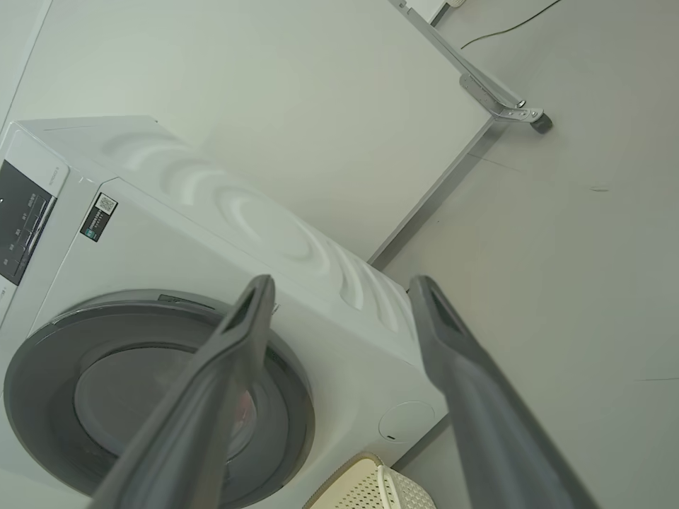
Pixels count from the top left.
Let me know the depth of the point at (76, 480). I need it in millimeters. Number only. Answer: 527
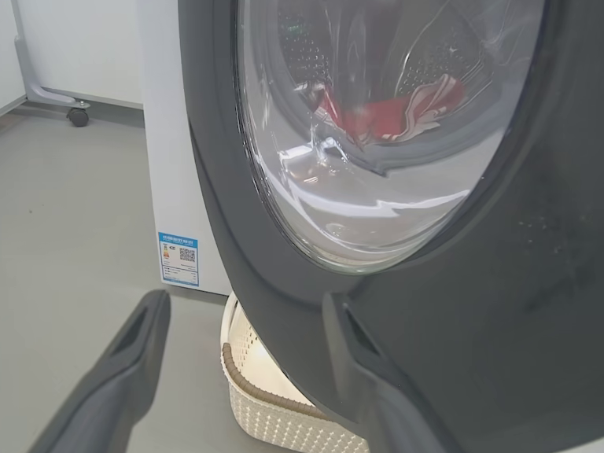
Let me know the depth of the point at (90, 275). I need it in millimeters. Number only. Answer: 612
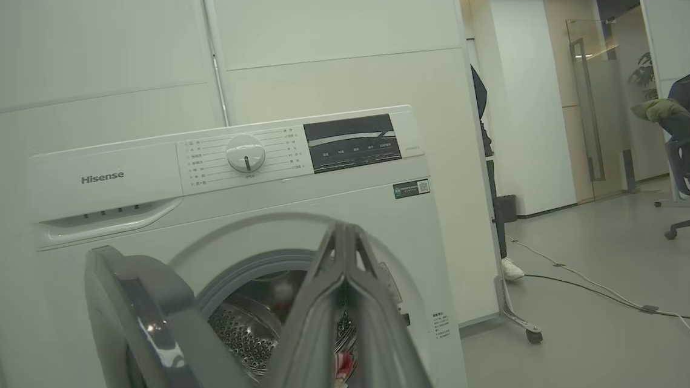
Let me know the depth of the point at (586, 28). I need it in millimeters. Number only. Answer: 2756
